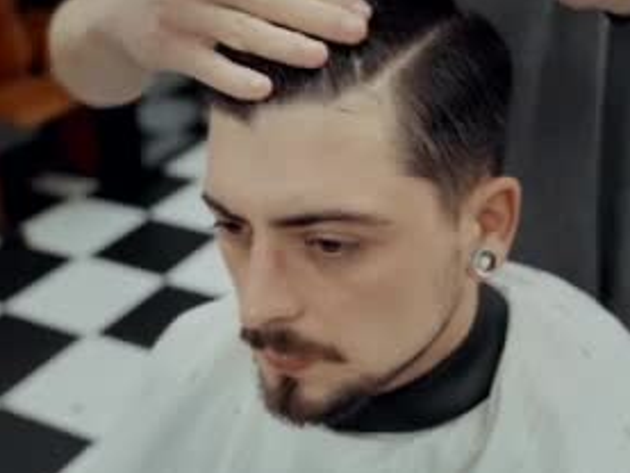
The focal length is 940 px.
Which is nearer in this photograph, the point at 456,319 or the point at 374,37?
the point at 374,37

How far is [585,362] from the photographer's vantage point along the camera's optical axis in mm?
930

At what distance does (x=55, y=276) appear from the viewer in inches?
135

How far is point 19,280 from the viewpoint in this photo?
3.40m

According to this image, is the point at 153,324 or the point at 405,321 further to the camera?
the point at 153,324

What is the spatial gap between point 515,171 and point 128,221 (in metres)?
3.03

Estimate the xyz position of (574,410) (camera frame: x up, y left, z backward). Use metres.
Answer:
(-0.17, -0.25, -0.90)

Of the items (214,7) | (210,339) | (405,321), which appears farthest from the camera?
(210,339)

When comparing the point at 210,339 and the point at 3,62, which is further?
the point at 3,62

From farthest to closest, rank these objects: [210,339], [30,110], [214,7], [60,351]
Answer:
[30,110]
[60,351]
[210,339]
[214,7]

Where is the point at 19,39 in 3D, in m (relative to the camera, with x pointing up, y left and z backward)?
(0.79, 1.18, -3.88)

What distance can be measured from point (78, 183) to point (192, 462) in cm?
321

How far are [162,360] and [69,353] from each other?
75.7 inches

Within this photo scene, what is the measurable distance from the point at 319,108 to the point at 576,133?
0.29 metres

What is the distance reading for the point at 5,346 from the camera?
9.94ft

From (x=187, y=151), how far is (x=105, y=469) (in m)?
3.38

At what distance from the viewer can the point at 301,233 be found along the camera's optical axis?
733mm

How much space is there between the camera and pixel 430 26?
0.75 meters

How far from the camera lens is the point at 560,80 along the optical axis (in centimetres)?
85

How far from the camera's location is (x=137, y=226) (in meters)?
3.75

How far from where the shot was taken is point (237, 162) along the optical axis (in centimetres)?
74

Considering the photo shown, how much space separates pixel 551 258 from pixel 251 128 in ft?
1.29

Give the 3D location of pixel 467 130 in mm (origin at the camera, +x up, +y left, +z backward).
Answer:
(87, -125, -765)
